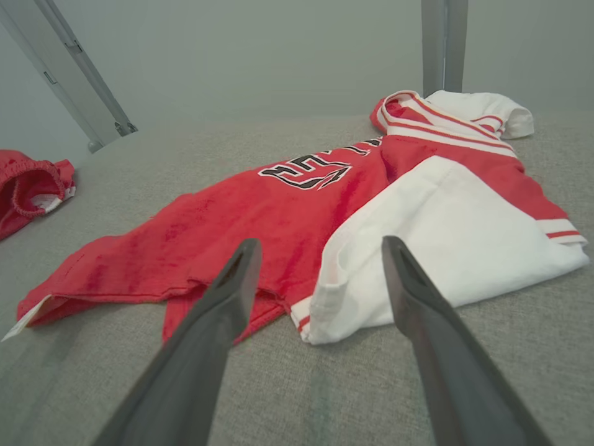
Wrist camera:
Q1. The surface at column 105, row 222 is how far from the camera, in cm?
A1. About 32.5 centimeters from the camera.

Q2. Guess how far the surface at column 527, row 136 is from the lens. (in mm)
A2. The camera is 251 millimeters from the surface at column 527, row 136.

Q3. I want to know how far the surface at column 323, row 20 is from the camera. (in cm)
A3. That's 57.9 centimeters.

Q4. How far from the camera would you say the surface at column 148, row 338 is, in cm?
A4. The depth is 20.1 centimeters.

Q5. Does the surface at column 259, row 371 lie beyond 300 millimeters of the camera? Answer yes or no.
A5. No

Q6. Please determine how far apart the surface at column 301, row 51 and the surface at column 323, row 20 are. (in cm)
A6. Around 7.6 centimeters, point to point.

